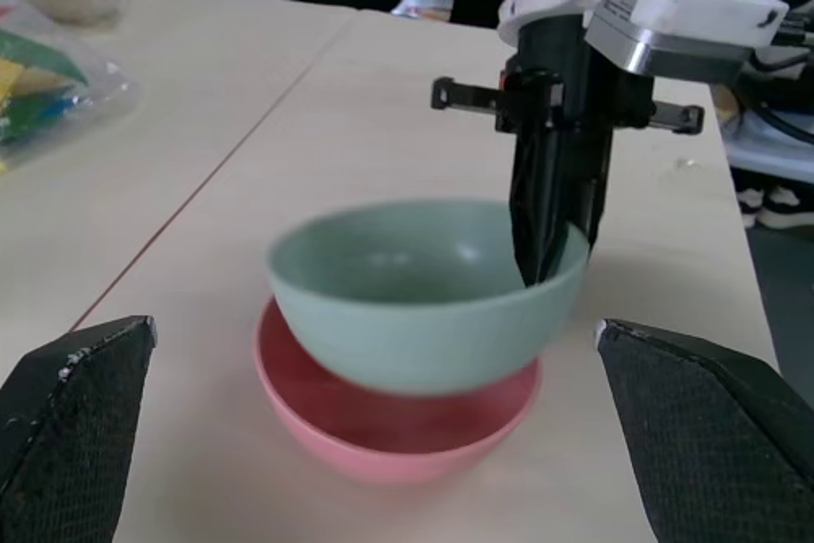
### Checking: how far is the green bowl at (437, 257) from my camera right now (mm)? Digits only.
293

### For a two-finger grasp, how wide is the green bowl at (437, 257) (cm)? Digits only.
10.7

